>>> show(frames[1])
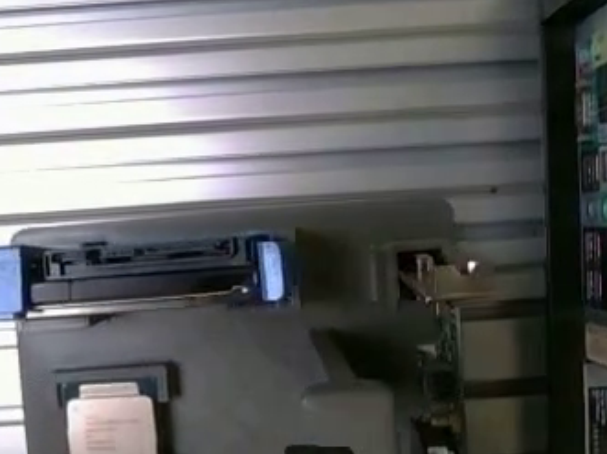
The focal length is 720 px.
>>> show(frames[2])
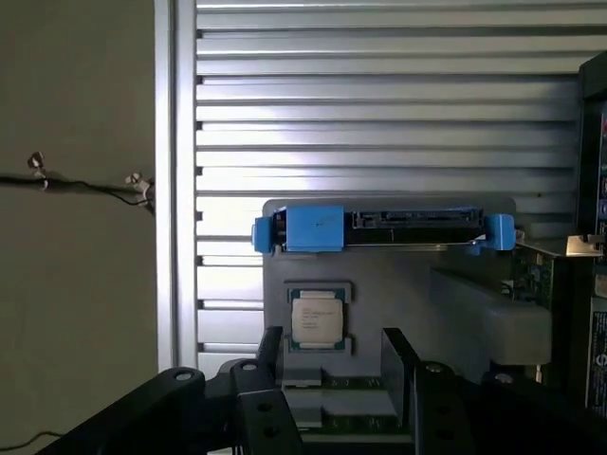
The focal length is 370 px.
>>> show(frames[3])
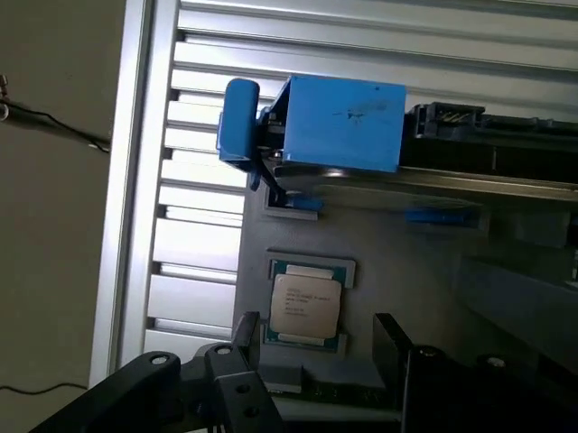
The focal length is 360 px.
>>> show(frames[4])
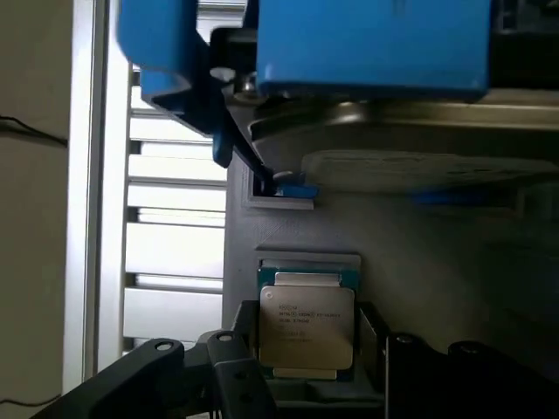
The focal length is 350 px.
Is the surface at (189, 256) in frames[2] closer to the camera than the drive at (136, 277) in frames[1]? no
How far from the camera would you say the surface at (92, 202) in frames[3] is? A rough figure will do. 41 inches
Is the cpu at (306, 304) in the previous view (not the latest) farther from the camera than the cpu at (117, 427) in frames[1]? no
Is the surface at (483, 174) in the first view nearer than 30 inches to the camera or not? yes
